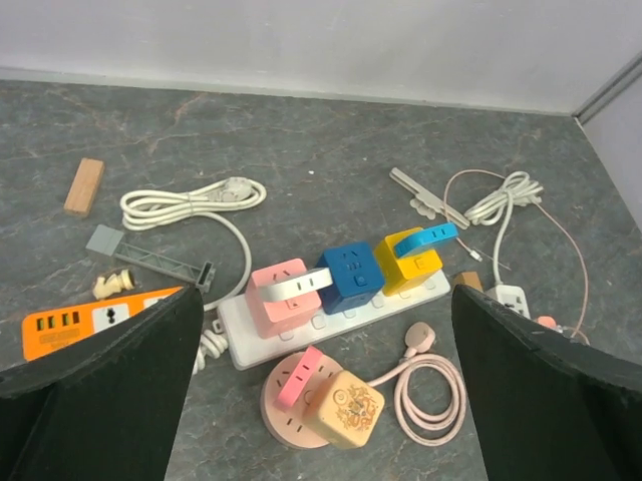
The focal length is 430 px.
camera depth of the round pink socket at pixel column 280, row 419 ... 449 mm
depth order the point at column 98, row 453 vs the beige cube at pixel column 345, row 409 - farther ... the beige cube at pixel column 345, row 409
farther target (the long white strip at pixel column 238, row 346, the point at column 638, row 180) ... the point at column 638, row 180
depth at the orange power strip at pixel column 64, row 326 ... 431 mm
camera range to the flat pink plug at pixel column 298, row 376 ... 418 mm
